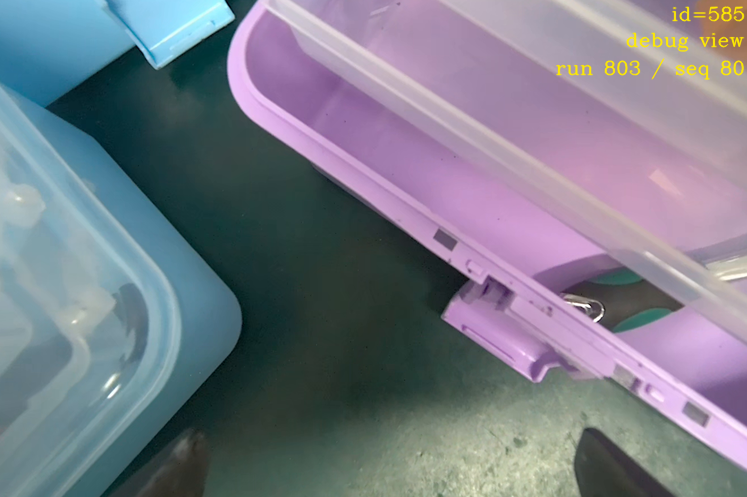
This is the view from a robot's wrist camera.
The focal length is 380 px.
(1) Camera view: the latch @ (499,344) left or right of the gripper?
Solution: right
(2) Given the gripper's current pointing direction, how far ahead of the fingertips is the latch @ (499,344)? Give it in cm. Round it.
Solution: 6 centimetres
